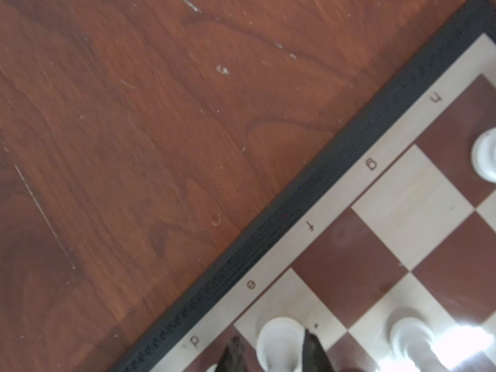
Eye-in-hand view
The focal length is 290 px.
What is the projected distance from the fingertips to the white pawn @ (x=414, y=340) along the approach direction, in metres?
0.009 metres

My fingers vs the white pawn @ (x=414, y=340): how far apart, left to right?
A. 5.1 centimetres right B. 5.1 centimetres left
A

